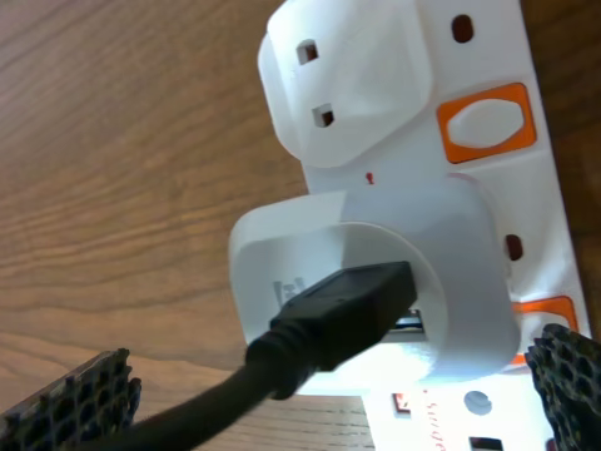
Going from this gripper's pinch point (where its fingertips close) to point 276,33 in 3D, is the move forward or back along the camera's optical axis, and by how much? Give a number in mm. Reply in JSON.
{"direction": "forward", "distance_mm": 19}

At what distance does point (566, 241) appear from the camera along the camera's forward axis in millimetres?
96

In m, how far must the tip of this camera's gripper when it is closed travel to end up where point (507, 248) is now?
0.06

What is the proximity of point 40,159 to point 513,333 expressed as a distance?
25.6 cm

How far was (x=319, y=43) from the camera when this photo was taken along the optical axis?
4.24 inches

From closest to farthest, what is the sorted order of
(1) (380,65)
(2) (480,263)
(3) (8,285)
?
(2) (480,263) < (1) (380,65) < (3) (8,285)

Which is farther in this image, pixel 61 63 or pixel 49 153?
pixel 49 153

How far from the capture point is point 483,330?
75mm

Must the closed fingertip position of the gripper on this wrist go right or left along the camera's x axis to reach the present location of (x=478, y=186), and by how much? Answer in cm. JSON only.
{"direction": "right", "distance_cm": 3.2}

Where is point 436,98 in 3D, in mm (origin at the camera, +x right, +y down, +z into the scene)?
(33, -31, 98)

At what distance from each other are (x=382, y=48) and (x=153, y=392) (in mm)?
212

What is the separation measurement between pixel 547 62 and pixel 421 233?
0.227 feet

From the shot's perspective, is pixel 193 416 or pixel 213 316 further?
pixel 213 316

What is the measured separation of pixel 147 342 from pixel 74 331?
0.07 m

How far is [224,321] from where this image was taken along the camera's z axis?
7.38 inches

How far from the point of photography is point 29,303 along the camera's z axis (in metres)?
0.28

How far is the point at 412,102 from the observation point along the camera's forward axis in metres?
0.10

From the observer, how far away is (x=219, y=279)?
0.18m

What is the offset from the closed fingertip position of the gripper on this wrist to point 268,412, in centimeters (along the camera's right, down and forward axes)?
(-1.8, 5.1, 9.0)

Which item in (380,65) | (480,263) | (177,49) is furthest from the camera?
(177,49)

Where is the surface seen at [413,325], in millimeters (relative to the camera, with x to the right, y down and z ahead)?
(22, 19, 78)

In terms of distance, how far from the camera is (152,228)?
20.0 cm

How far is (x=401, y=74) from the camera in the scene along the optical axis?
0.321ft

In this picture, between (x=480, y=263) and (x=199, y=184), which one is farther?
(x=199, y=184)

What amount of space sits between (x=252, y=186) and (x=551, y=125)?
0.10 m

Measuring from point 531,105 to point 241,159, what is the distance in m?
0.11

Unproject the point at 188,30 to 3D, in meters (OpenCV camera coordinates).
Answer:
(-0.045, -0.079, 0.166)
